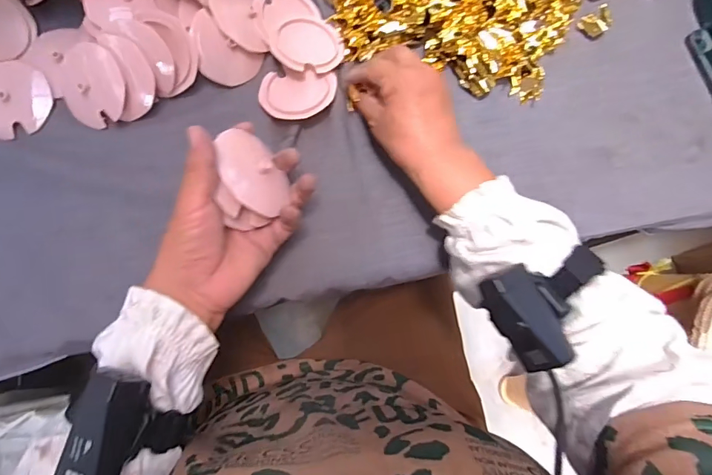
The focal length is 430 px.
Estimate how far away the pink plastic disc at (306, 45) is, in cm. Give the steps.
Edge pixels: (268, 45), (343, 45)
True span: about 7.6 cm
Span in the image = 343 - 268 = 75 px
Depth = focal length * true span / span in the image = 430 * 7.6 / 75 = 43.6 cm
